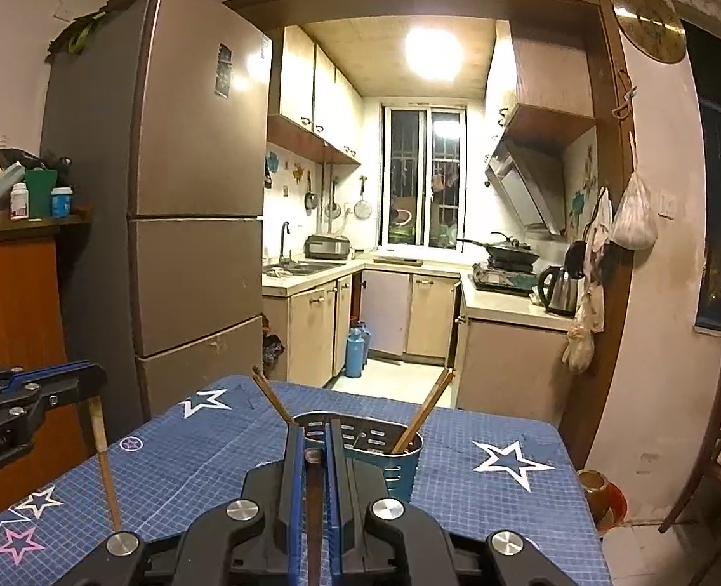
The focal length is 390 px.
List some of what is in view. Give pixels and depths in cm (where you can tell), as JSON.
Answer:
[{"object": "tall fridge", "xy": [186, 216], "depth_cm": 96.0}, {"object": "teal perforated utensil holder", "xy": [380, 457]}, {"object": "darker chopstick", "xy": [313, 552]}]

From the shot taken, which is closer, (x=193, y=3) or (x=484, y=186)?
(x=193, y=3)

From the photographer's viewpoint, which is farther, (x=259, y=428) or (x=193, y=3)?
(x=193, y=3)

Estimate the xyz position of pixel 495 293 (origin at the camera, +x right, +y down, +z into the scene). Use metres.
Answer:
(0.736, -0.010, 2.044)

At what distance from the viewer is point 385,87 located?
311.9 cm

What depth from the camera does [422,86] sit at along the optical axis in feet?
9.863

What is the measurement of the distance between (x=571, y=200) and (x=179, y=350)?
77.71 inches

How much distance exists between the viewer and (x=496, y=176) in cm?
283.7

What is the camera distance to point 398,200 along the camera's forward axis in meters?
3.613

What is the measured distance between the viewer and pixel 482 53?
7.206 ft

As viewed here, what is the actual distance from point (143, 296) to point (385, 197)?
3.027 metres

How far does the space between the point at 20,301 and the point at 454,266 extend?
117.35 inches

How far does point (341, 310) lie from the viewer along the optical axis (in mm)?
2648

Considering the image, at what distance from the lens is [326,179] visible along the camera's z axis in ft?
11.629

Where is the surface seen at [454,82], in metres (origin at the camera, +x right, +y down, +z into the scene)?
(0.815, -1.731, 2.829)

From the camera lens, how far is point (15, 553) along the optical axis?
0.244 meters

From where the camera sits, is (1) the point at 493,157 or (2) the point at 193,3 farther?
(1) the point at 493,157

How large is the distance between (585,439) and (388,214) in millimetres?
2763
